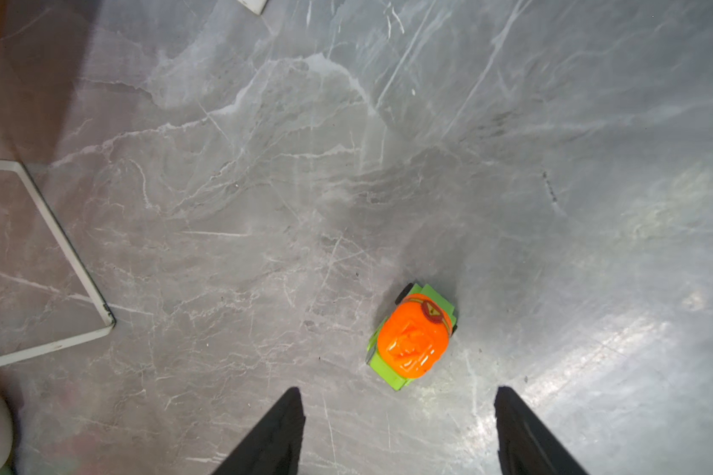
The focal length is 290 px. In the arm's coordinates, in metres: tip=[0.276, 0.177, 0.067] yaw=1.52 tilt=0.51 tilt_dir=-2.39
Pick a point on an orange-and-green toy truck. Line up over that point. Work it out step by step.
Orange-and-green toy truck: pixel (410, 339)
Spot straight below the gripper: (423, 366)
Offset right in the picture ≈ -0.006 m
Offset up in the picture ≈ 0.010 m
Picture right, in the arm's axes = (cos(yaw), sin(yaw)) = (cos(1.52), sin(1.52)) = (0.051, 0.999)
Picture up, in the arm's axes = (-sin(yaw), cos(yaw)) = (-0.999, 0.051)
Move = offset right * picture right + offset up * picture up = -0.006 * (0.051, 0.999) + 0.010 * (-0.999, 0.051) = (-0.010, -0.005) m
Goal = tip + move = (0.276, 0.177) + (-0.010, -0.005) = (0.266, 0.172) m
Length of the move = sqrt((-0.010)^2 + (-0.005)^2) = 0.011 m
Lined up before the move (within 0.02 m)? 0.011 < 0.02, so yes
